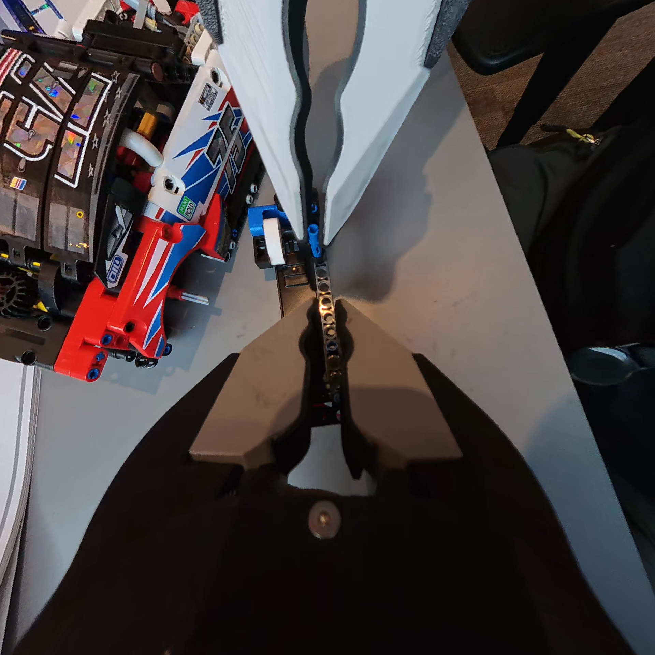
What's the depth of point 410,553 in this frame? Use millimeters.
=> 46
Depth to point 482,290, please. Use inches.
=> 6.6
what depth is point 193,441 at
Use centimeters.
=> 6.7
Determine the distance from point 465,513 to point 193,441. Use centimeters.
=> 6.2
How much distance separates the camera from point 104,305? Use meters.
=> 0.124
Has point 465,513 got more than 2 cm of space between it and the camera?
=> Yes
